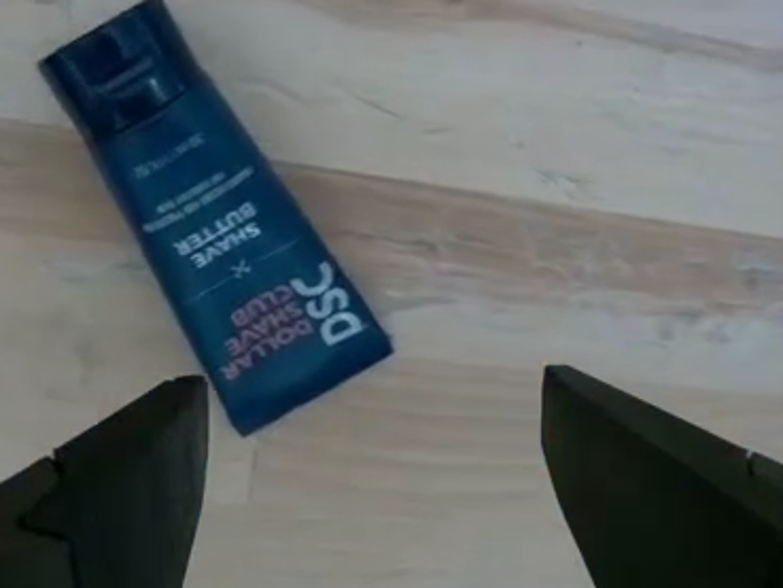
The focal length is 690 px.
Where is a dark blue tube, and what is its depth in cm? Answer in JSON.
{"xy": [217, 219], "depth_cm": 15.0}
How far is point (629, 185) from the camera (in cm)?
18.2
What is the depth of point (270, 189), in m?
0.152
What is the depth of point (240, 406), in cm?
17.8
